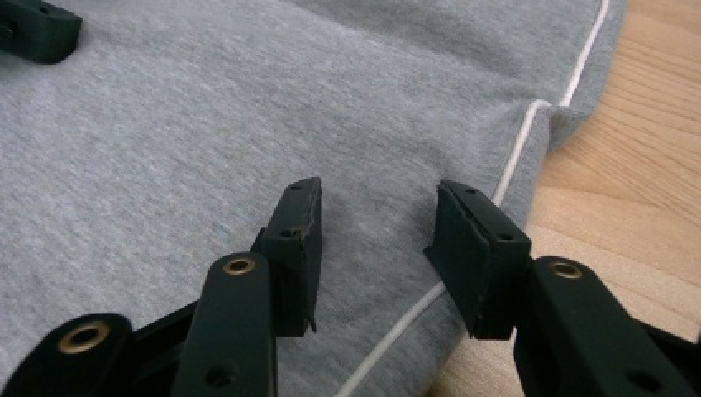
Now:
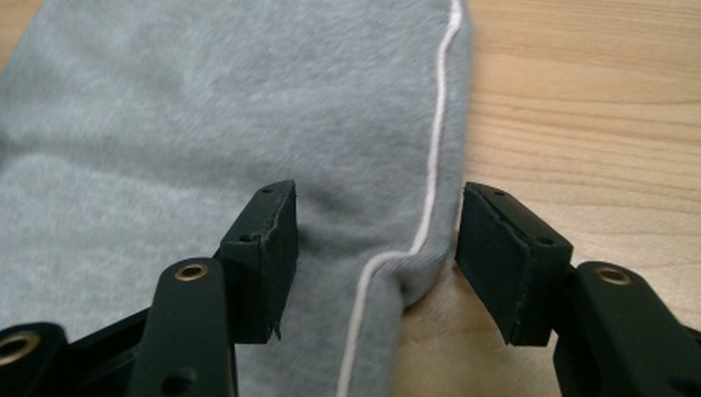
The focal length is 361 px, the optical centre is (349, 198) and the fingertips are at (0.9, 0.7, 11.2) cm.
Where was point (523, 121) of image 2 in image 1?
[649, 65]
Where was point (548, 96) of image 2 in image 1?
[676, 54]
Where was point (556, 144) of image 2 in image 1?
[675, 87]
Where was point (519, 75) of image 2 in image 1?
[655, 33]
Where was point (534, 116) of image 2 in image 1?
[661, 64]
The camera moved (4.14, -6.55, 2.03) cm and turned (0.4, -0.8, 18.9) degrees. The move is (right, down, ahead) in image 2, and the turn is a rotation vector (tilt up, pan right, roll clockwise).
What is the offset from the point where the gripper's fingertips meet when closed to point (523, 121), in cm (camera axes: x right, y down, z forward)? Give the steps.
Match in image 1: (649, 65)
Lens distortion: small
Corrected for the turn = (649, 65) rotated by (-0.4, 0.8, -18.9) degrees = (597, -25)
Disparity in y = -25 − 121 = -146 px
Pixels from centre = -25 − 198 = -223 px
Depth = (focal length × move down − pixels from centre × move ahead) ÷ disparity = (361 × (-6.55) − (-223) × 2.03) ÷ (-146) = (-2364.55 − (-452.69)) ÷ (-146) = -1911.86 ÷ (-146) = 13.1 cm
Right of the camera = (x − centre x) × depth ÷ focal length = (523 − 349) × 13.1 ÷ 361 = 6.3 cm
Down from the camera = (y − centre y) × depth ÷ focal length = (121 − 198) × 13.1 ÷ 361 = -2.8 cm
From the fingertips = (right, down, depth) − fingertips = (6.3, -2.8, 13.1) − (0.9, 0.7, 11.2) = (5.4, -3.5, 1.9) cm
Between the fingers? no
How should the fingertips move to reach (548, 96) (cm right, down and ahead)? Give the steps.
Match in image 1: (676, 54)
Lens distortion: small
Corrected for the turn = (676, 54) rotated by (-0.4, 0.8, -18.9) degrees = (619, -44)
Disparity in y = -44 − 96 = -140 px
Pixels from centre = -44 − 198 = -242 px
Depth = (focal length × move down − pixels from centre × move ahead) ÷ disparity = (361 × (-6.55) − (-242) × 2.03) ÷ (-140) = (-2364.55 − (-491.26)) ÷ (-140) = -1873.29 ÷ (-140) = 13.4 cm
Right of the camera = (x − centre x) × depth ÷ focal length = (548 − 349) × 13.4 ÷ 361 = 7.4 cm
Down from the camera = (y − centre y) × depth ÷ focal length = (96 − 198) × 13.4 ÷ 361 = -3.8 cm
From the fingertips = (right, down, depth) − fingertips = (7.4, -3.8, 13.4) − (0.9, 0.7, 11.2) = (6.5, -4.5, 2.2) cm
Between the fingers? no
